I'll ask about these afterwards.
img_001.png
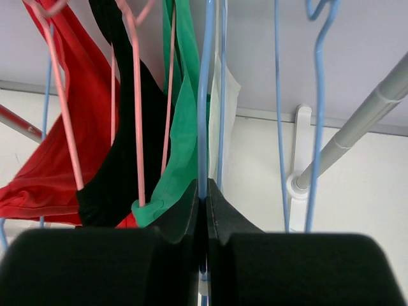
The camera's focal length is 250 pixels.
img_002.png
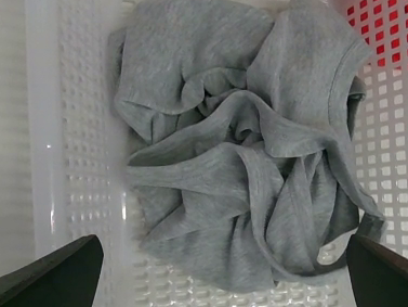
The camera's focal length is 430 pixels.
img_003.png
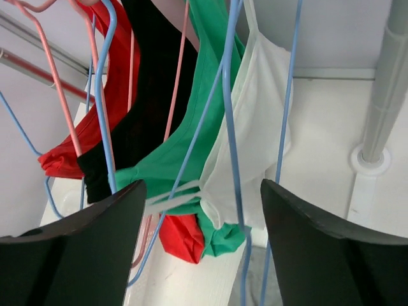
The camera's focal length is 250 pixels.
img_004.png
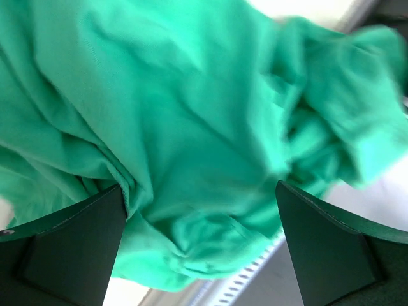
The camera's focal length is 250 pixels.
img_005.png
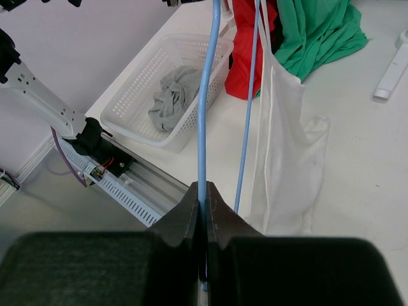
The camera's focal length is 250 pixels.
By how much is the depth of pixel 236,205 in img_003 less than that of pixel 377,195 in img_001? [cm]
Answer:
16.4
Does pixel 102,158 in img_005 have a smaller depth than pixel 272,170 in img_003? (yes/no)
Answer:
no
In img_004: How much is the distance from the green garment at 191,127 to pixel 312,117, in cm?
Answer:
9.9
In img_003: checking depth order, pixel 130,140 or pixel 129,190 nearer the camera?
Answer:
pixel 129,190
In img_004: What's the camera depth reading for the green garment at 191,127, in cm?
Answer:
16.1
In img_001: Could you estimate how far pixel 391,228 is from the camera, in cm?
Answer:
48.7
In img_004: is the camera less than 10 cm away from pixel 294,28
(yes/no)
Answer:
no
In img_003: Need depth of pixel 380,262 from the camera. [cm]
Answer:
4.9
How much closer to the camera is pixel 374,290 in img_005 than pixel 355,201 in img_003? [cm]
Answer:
37.7
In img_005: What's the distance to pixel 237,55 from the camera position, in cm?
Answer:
68.5
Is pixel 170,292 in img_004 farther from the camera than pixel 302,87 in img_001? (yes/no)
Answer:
no
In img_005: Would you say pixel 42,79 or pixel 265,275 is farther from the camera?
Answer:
pixel 42,79
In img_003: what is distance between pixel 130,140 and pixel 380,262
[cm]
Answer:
26.5
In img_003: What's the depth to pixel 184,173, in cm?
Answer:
27.7
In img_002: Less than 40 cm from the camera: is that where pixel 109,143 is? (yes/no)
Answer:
yes
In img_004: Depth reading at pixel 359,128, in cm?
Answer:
17.7
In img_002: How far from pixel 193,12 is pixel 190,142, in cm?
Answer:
9.0
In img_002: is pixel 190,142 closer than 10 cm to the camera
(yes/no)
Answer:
no
